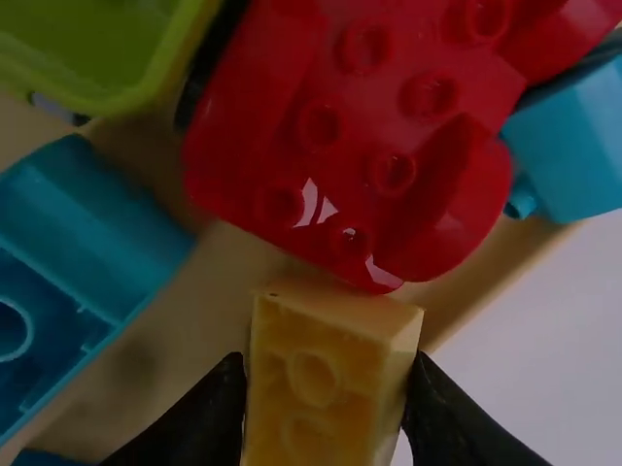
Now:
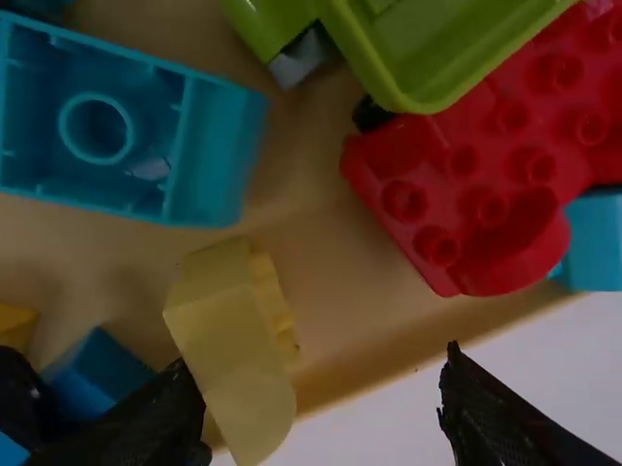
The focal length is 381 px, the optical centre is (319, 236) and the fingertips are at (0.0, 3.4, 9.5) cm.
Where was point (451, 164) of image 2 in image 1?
[311, 138]
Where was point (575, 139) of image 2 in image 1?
[473, 40]
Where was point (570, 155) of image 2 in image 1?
[478, 61]
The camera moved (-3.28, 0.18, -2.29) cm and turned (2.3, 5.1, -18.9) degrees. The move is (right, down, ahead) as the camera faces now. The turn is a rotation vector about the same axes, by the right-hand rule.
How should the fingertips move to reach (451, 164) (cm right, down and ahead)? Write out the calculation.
In image 1: (311, 138)
Lens distortion: small
With the camera's turn undone = (311, 138) rotated by (-2.3, -5.1, 18.9) degrees = (307, 151)
Disparity in x = 307 - 451 = -144 px
Pixels from centre = 307 - 319 = -12 px
Depth = (focal length × move right - pixels from centre × move ahead) / disparity = (381 × (-3.28) - (-12) × (-2.29)) / (-144) = (-1249.68 - 27.48) / (-144) = -1277.16 / (-144) = 8.9 cm
Right of the camera = (x - centre x) × depth / focal length = (451 - 319) × 8.9 / 381 = 3.1 cm
Down from the camera = (y - centre y) × depth / focal length = (164 - 236) × 8.9 / 381 = -1.7 cm
From the fingertips = (right, down, depth) - fingertips = (3.1, -1.7, 8.9) - (0.0, 3.4, 9.5) = (3.1, -5.1, -0.6) cm
Is that point where the fingertips would close? no
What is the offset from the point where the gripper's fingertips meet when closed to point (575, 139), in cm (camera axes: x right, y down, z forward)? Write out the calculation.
In image 1: (473, 40)
Lens distortion: small
With the camera's turn undone = (473, 40) rotated by (-2.3, -5.1, 18.9) degrees = (482, 117)
Disparity in x = 482 - 575 = -93 px
Pixels from centre = 482 - 319 = 163 px
Depth = (focal length × move right - pixels from centre × move ahead) / disparity = (381 × (-3.28) - 163 × (-2.29)) / (-93) = (-1249.68 - (-373.27)) / (-93) = -876.41 / (-93) = 9.4 cm
Right of the camera = (x - centre x) × depth / focal length = (575 - 319) × 9.4 / 381 = 6.3 cm
Down from the camera = (y - centre y) × depth / focal length = (139 - 236) × 9.4 / 381 = -2.4 cm
From the fingertips = (right, down, depth) - fingertips = (6.3, -2.4, 9.4) - (0.0, 3.4, 9.5) = (6.3, -5.8, -0.1) cm
Is that point where the fingertips would close? no
